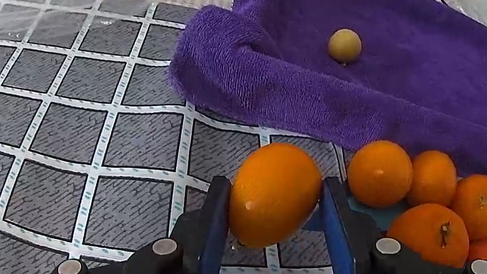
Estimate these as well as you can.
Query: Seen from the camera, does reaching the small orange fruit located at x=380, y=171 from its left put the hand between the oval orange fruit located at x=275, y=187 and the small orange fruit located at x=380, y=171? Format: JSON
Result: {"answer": "yes"}
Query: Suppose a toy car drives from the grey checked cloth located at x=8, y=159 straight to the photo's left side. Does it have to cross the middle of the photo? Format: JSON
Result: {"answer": "no"}
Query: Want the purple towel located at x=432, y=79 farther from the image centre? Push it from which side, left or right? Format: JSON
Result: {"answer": "left"}
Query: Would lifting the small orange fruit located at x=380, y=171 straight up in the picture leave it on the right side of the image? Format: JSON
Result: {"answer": "yes"}
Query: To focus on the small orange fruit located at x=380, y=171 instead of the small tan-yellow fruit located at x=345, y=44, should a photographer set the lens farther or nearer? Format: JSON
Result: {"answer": "nearer"}
